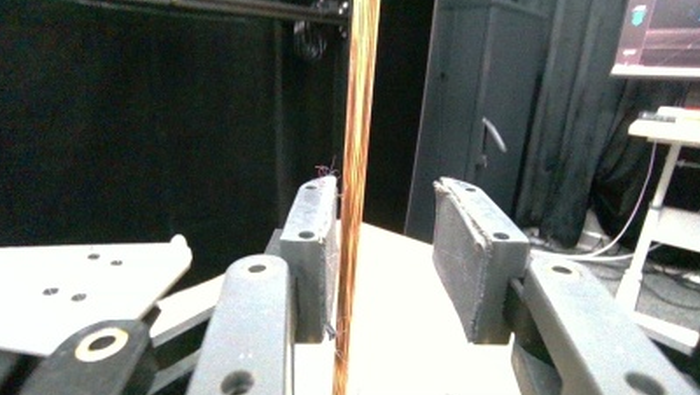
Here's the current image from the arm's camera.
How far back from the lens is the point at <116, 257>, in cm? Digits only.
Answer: 13
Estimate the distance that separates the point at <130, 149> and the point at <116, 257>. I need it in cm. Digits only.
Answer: 109
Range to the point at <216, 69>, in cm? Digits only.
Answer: 117
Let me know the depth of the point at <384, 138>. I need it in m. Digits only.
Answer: 1.51
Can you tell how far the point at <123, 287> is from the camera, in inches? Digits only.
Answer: 5
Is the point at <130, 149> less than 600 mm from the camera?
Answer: no
